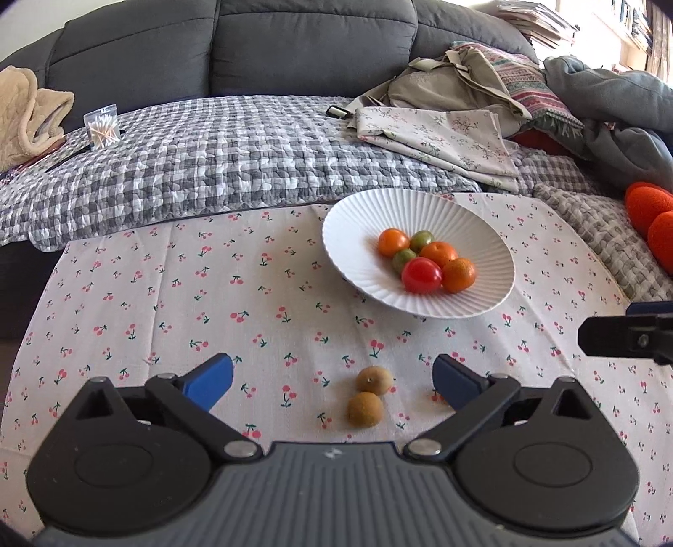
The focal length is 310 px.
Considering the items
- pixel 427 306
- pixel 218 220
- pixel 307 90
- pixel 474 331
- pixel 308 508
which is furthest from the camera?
pixel 307 90

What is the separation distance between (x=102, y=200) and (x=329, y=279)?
1.150 feet

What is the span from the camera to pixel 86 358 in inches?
9.07

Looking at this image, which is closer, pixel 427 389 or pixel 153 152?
pixel 427 389

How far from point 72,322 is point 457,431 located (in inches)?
14.58

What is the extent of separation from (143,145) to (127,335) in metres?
0.34

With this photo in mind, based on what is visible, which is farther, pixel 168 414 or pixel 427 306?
pixel 427 306

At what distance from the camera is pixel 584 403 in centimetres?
6.3

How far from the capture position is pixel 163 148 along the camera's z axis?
15.80 inches

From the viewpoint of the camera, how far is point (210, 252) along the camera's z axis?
0.35 meters

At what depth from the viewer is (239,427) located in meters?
0.21

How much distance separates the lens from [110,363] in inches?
9.20

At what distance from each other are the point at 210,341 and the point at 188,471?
0.23 m

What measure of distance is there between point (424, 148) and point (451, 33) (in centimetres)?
69.7

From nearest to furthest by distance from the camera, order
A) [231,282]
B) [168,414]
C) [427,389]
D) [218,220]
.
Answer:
[168,414], [427,389], [231,282], [218,220]

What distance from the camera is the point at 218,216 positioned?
0.39 meters

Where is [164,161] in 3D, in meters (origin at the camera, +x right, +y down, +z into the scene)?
(-0.245, -0.177, 0.385)

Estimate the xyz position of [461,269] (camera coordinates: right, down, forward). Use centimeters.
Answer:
(12.3, -1.4, 28.1)

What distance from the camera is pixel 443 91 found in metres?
0.63

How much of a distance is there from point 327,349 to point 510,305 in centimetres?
21.9

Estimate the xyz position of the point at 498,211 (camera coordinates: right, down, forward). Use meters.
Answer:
(0.263, -0.114, 0.441)

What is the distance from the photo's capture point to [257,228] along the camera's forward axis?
0.38 meters
